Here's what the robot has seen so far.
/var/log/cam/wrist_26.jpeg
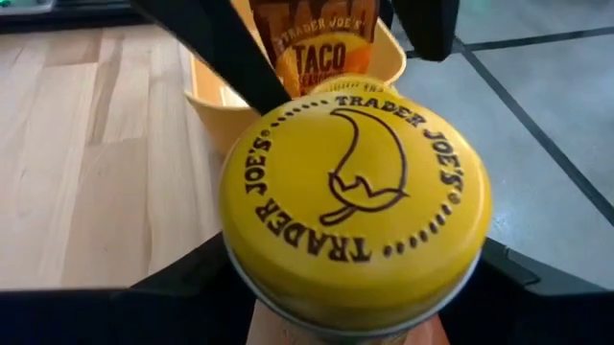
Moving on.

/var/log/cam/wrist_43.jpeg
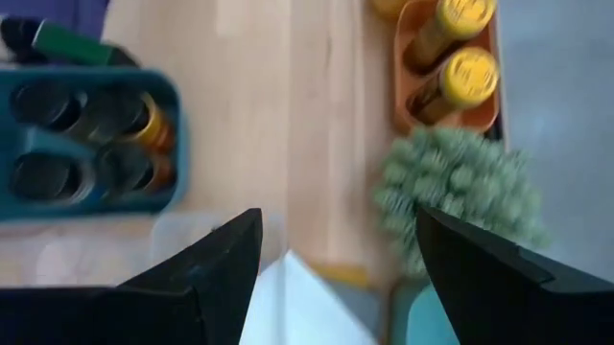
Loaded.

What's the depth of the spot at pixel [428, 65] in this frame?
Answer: 35.7 cm
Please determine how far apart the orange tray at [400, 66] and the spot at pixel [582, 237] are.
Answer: 34.2 cm
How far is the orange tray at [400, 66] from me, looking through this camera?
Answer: 36.3 cm
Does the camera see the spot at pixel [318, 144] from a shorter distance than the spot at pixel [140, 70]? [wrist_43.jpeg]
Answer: No
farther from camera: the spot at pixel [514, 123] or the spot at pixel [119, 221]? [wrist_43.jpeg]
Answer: The spot at pixel [514, 123]
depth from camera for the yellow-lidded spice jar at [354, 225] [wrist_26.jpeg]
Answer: 5.5 cm
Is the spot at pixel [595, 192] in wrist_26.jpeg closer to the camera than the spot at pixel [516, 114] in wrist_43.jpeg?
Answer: No
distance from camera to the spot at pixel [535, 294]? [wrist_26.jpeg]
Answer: 5.4 cm
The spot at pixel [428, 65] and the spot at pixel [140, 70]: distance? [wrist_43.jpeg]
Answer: 30.7 cm
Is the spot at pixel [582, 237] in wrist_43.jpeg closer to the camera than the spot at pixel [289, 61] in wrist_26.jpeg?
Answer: No
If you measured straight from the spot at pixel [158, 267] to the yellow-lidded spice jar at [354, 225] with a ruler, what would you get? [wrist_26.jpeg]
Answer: 18.4 cm
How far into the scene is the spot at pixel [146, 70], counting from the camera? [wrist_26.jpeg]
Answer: 30.5 cm
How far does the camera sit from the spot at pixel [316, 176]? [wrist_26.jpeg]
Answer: 6.0 cm
